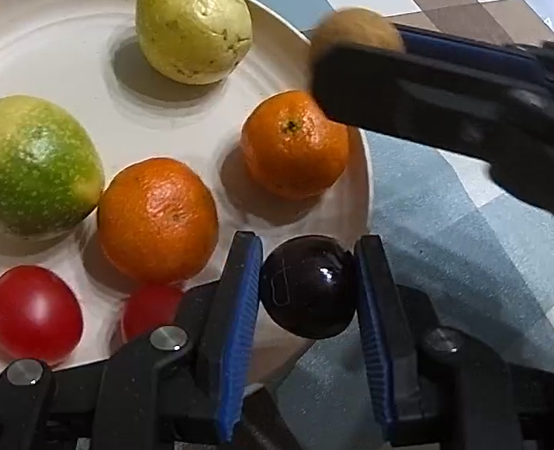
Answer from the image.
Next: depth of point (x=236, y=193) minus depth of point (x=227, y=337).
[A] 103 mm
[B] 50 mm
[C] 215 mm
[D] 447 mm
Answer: A
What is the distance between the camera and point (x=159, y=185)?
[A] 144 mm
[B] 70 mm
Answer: A
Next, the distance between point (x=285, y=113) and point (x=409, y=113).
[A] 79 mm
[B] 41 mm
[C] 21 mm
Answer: A
